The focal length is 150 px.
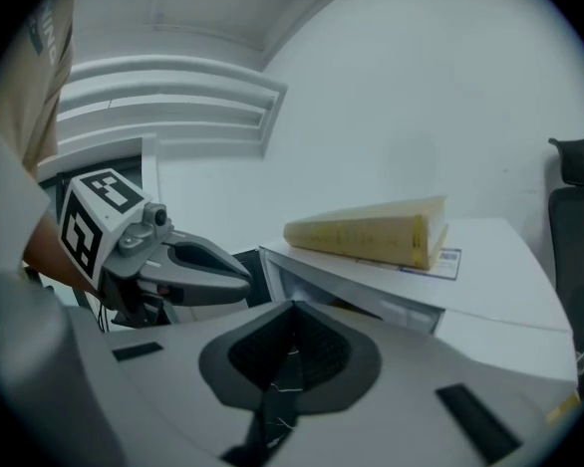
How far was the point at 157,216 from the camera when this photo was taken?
12.3cm

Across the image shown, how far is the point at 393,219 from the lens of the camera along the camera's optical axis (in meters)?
0.110

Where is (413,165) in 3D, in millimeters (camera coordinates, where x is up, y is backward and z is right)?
(269, -469, 487)

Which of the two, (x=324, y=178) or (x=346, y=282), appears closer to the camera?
(x=346, y=282)

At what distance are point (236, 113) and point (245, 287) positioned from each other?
1.535m

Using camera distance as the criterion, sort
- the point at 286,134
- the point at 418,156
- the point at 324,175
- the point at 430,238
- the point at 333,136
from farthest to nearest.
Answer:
1. the point at 286,134
2. the point at 324,175
3. the point at 333,136
4. the point at 418,156
5. the point at 430,238

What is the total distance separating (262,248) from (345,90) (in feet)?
2.879

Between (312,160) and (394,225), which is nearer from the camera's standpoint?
(394,225)

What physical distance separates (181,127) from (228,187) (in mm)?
659

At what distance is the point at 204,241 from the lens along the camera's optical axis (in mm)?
175

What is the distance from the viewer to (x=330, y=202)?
83.7 cm

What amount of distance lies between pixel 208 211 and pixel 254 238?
43.1 cm

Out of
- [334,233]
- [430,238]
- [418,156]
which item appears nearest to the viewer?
[430,238]

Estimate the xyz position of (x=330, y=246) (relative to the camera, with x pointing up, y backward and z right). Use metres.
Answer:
(-0.016, -0.174, 0.045)

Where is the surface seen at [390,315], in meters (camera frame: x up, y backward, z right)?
(-0.065, -0.097, 0.076)

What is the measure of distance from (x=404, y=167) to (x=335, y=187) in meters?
0.364

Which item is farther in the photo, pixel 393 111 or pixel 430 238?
pixel 393 111

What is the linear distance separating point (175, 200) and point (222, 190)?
1.195 ft

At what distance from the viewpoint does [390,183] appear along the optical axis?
1.845ft

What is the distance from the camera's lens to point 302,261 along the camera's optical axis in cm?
19.5

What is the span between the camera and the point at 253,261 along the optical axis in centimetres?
34.5

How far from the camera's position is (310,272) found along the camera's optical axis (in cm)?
18.3

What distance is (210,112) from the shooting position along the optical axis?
0.968 metres
